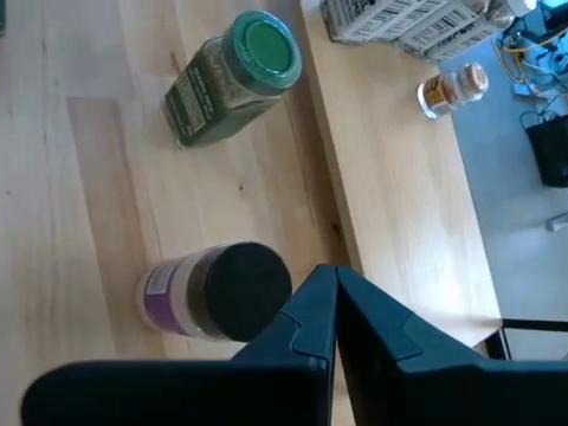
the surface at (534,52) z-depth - 2.83m
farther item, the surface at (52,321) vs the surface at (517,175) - The surface at (517,175)
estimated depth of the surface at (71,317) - 0.23m
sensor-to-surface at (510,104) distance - 2.64m
